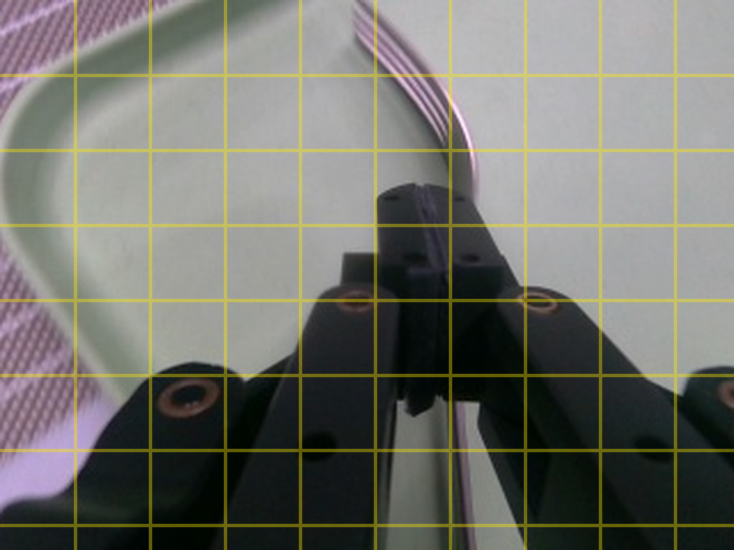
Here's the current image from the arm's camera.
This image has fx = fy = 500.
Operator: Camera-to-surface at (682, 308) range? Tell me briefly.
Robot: Somewhere near 5.5 inches.
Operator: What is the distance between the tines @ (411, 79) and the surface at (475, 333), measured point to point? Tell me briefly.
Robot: 3.2 inches or so.
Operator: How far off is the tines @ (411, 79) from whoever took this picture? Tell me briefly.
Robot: About 5.4 inches from the camera.
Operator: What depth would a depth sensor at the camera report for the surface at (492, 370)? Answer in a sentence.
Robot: The surface at (492, 370) sits about 3.3 inches away.
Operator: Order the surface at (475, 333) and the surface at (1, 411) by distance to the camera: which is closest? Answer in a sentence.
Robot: That would be the surface at (475, 333).
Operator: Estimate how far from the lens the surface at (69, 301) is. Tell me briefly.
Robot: Maybe 4.4 inches.
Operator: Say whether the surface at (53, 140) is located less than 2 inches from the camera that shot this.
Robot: Nope
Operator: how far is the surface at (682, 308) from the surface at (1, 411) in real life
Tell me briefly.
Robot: Roughly 7.0 inches in a straight line.
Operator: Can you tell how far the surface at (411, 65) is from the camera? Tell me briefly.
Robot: 5.4 inches, roughly.
